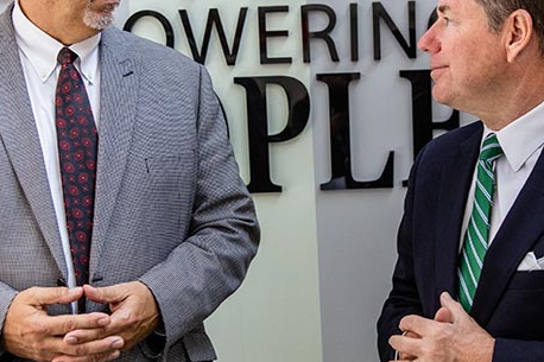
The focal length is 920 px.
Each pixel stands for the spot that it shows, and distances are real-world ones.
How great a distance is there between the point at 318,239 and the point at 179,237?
777 millimetres

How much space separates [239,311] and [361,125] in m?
0.62

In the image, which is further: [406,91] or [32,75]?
[406,91]

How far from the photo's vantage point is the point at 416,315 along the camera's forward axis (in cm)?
174

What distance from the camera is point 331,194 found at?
256cm

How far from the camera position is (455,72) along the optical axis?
168 centimetres

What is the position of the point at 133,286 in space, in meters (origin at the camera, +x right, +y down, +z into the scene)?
(-0.26, 0.20, 1.70)

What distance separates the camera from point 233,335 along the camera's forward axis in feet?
8.49

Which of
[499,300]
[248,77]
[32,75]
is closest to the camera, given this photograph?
[499,300]

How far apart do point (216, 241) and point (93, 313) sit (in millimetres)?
327

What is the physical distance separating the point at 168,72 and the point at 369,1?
0.80 meters

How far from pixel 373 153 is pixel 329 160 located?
0.40 ft

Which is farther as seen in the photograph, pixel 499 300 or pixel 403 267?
pixel 403 267

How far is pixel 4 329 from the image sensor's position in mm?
1639

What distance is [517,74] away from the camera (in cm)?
164

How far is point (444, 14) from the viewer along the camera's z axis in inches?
67.1

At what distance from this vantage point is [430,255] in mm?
1747

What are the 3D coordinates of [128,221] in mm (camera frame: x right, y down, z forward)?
(-276, 78, 1764)

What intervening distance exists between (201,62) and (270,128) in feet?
0.85

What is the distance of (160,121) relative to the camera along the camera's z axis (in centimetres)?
185

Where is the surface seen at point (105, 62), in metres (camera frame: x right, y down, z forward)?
(-0.34, -0.24, 1.88)

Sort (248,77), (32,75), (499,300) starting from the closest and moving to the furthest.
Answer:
(499,300)
(32,75)
(248,77)
